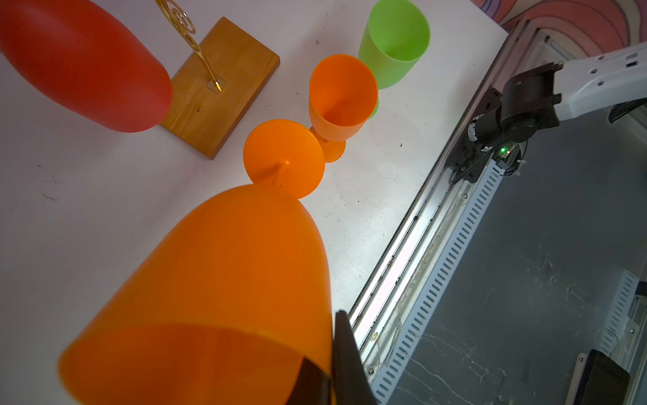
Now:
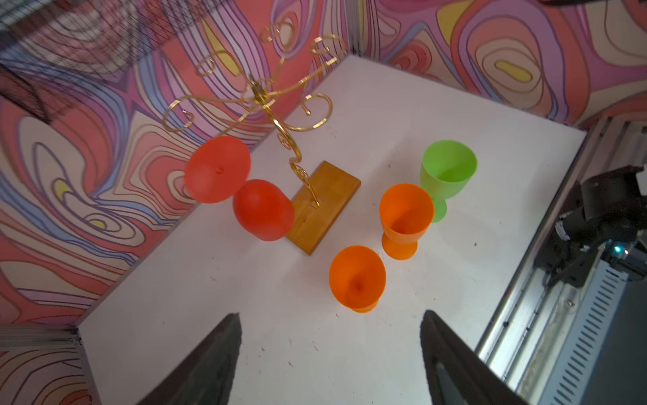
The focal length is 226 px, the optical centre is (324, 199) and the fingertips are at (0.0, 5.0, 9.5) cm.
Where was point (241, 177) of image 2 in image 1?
out of view
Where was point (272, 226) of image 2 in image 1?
[123, 104]
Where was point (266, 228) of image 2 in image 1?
[109, 107]
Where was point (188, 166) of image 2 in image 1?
out of view
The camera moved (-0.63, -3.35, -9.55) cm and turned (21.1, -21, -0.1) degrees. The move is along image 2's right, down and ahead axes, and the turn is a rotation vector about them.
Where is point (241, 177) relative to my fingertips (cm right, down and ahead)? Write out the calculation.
Same point in image 1: out of view, so can't triangulate
Depth by eye ~ 24.4 cm
Right of the camera ~ -8.9 cm
Down from the camera ~ -2.2 cm
From the fingertips = (right, down, depth) - fingertips = (-8.9, -2.2, 24.4) - (0.0, 5.0, 9.5) = (-8.9, -7.2, 14.9) cm
Would the fingertips close on that exact spot? no
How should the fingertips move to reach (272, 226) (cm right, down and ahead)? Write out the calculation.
Same point in image 1: (123, 104)
Lens distortion: small, but non-square pixels can throw off triangulation
Depth by eye ~ 34.3 cm
Right of the camera ~ -8.0 cm
Down from the camera ~ 3.9 cm
From the fingertips = (right, down, depth) - fingertips = (-8.0, 3.9, 34.3) - (0.0, 5.0, 9.5) = (-8.0, -1.1, 24.8) cm
Would the fingertips close on that exact spot? no
